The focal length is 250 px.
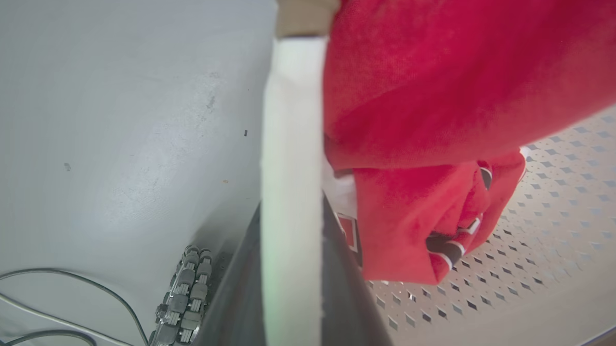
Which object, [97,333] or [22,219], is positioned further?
[97,333]

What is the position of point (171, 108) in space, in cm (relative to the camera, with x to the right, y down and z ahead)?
(-20.8, -9.9, 37.4)

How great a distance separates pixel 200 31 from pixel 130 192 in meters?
0.28

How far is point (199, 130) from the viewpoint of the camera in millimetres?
395

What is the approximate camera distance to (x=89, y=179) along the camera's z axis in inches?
15.09

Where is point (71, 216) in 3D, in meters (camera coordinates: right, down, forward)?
(-0.394, 0.073, 0.397)

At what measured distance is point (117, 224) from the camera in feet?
1.37

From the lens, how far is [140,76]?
1.153 ft

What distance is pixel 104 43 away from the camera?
329 millimetres

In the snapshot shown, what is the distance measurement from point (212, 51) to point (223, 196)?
23.5cm

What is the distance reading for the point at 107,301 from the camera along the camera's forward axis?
471mm

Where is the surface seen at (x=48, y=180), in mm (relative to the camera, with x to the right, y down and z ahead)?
(-410, 12, 370)

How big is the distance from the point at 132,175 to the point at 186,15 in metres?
0.26

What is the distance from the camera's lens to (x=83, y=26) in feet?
1.04

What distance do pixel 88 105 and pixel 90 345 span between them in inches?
20.41

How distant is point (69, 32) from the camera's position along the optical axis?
31.6 centimetres

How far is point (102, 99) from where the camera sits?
35.1 centimetres

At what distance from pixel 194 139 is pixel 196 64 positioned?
114 millimetres

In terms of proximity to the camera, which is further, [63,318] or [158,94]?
[63,318]

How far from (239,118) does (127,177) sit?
0.676 ft
